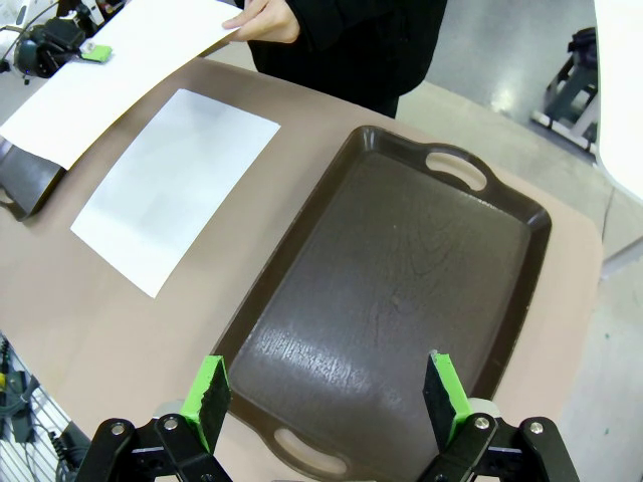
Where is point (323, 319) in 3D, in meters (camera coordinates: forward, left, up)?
(0.400, 0.001, -0.075)

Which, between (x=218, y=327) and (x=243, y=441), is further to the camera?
(x=218, y=327)

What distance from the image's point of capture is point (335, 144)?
486mm

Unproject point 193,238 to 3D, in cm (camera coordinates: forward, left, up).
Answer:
(44.9, 16.9, 1.8)

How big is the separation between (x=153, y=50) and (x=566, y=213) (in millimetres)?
578

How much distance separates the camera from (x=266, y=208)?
457 millimetres

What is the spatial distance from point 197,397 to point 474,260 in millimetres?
381

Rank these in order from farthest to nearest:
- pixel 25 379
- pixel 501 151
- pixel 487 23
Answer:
pixel 487 23 > pixel 501 151 > pixel 25 379

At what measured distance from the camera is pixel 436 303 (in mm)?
398

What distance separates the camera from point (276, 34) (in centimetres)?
37.7

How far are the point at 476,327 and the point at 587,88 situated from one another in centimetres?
208.5

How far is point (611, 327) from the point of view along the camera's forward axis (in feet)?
4.00

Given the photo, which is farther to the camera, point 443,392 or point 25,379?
point 25,379

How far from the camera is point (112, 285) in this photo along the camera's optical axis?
433mm

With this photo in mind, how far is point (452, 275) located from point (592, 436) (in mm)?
1390

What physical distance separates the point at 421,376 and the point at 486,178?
0.849 feet

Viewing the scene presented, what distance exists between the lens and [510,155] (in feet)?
5.14

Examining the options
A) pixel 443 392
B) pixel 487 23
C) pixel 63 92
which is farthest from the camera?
pixel 487 23

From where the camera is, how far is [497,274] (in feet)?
1.33

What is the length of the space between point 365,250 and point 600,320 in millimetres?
1443

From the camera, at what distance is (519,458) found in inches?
3.20

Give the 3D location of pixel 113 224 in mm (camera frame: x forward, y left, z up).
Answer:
(465, 307, 41)

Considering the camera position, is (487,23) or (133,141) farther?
(487,23)
